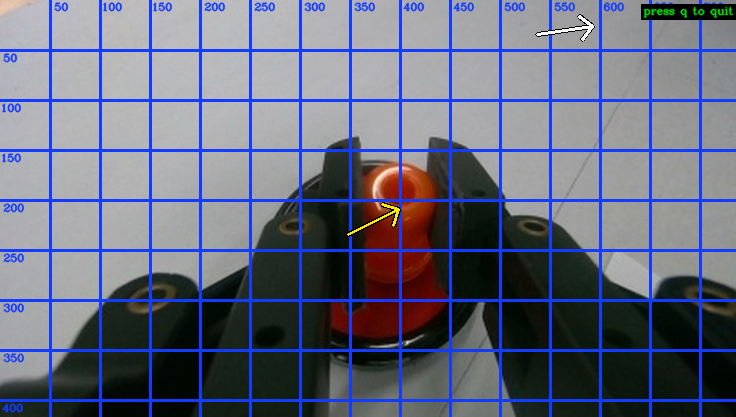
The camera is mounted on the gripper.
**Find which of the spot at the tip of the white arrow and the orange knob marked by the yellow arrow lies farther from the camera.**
The spot at the tip of the white arrow

